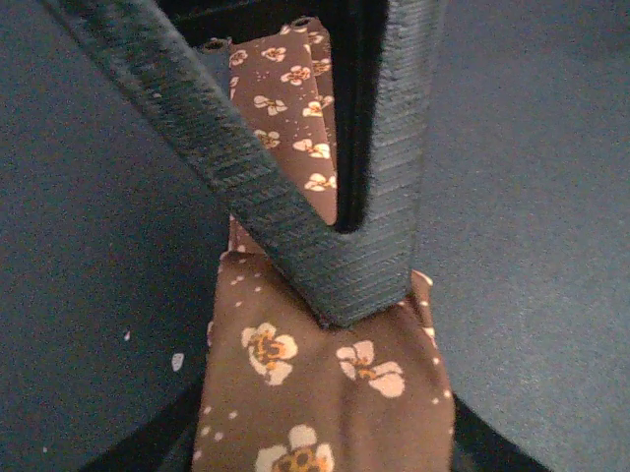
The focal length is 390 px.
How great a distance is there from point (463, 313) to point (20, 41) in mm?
222

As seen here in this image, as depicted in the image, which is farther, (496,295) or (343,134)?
(496,295)

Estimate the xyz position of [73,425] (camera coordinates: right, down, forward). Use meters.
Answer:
(-0.062, 0.047, 0.097)

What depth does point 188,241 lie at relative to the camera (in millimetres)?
121

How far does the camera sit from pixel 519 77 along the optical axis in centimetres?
14.8

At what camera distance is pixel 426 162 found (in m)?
0.130

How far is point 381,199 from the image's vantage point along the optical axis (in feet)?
0.202

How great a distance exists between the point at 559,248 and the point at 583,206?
19 millimetres

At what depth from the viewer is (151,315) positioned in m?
0.110

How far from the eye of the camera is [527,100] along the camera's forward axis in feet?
0.464

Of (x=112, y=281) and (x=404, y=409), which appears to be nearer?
(x=404, y=409)

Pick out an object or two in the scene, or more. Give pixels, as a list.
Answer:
- tie (325, 394)

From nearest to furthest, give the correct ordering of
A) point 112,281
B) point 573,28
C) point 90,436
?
point 90,436
point 112,281
point 573,28

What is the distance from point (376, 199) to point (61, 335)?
10.1 cm

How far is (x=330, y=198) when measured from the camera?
0.100 meters

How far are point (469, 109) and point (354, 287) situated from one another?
0.349 ft

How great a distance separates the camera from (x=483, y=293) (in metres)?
0.107

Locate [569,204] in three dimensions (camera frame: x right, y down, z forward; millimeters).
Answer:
(79, -11, 119)
